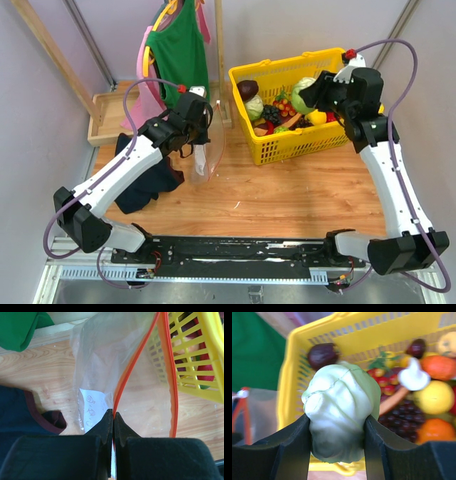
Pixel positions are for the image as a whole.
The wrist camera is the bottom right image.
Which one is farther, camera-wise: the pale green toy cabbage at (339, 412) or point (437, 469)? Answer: the pale green toy cabbage at (339, 412)
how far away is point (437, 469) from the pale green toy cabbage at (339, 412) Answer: roughly 8 cm
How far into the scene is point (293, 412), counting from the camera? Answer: roughly 33 cm
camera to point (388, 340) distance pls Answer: roughly 39 cm
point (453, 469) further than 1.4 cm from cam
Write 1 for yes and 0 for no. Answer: 1
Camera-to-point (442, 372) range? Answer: roughly 33 cm
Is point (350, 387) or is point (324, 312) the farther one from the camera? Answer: point (324, 312)
